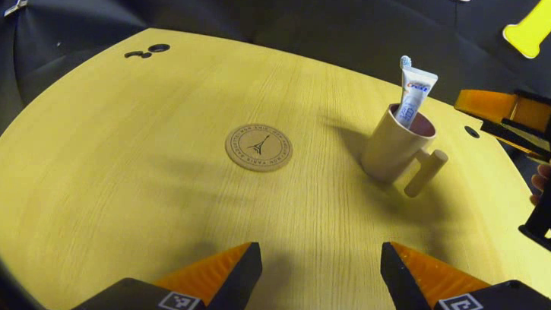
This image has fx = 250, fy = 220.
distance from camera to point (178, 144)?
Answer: It's roughly 288 millimeters from the lens.
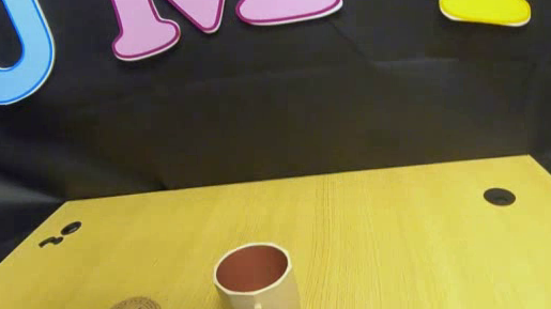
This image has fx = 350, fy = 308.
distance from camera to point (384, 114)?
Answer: It's roughly 560 millimeters from the lens.
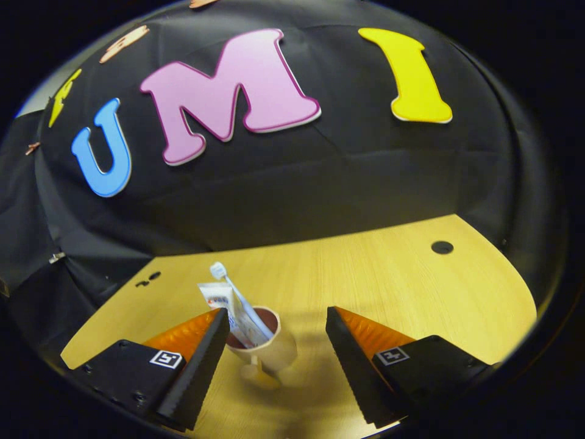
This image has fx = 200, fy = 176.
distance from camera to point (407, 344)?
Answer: It's roughly 68 millimeters from the lens.
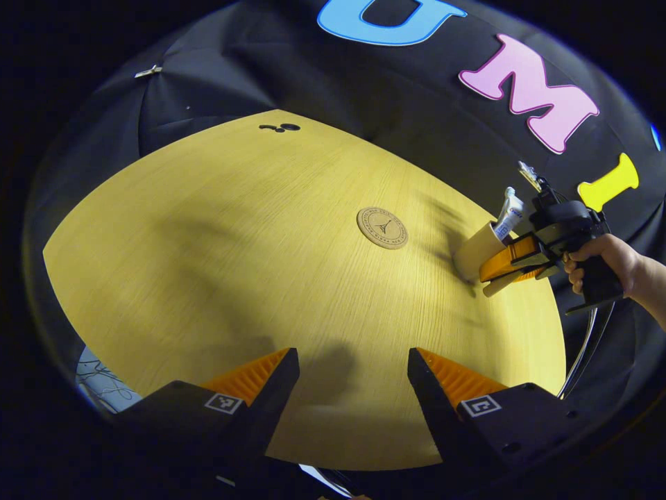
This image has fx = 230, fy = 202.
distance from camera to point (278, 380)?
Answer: It's roughly 101 millimeters from the lens.
